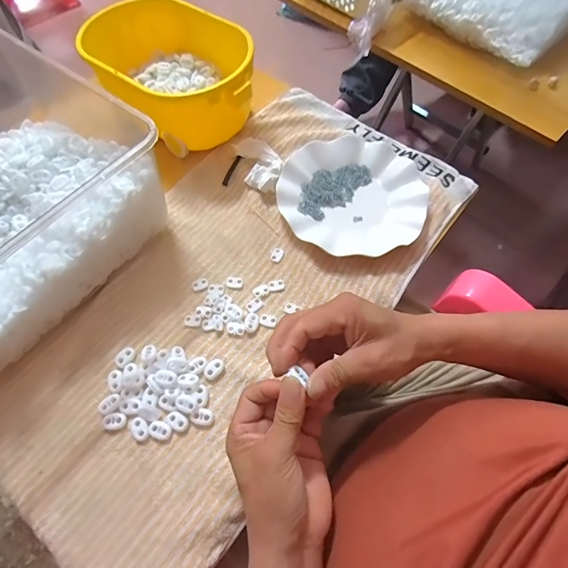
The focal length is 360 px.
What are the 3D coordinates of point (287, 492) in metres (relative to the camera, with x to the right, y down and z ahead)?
(0.002, 0.148, 0.258)

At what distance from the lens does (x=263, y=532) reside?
255 millimetres

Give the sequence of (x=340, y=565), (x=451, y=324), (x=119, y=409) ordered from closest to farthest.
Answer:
(x=340, y=565) → (x=451, y=324) → (x=119, y=409)

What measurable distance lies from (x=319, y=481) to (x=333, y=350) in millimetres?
112

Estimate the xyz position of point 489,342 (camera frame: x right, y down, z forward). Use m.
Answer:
(0.176, 0.050, 0.313)

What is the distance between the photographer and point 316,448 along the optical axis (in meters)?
0.315

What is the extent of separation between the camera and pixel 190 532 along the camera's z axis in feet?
1.026

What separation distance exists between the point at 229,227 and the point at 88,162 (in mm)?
170

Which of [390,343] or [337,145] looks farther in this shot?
[337,145]

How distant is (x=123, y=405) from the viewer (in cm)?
35.8

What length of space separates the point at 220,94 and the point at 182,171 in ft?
0.443

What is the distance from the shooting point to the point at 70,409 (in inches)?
14.23

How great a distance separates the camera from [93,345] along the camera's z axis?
396 mm

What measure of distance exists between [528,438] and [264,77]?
0.585m

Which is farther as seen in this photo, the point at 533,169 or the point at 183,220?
the point at 533,169

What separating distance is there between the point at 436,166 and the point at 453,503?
1.354ft

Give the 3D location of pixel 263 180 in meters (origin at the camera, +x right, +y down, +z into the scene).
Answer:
(-0.026, -0.132, 0.465)

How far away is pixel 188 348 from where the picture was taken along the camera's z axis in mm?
391

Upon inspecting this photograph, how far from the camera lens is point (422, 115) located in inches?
48.29

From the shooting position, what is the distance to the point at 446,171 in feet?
1.643

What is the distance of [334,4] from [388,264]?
55.2 cm

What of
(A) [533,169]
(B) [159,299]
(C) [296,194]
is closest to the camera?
(B) [159,299]
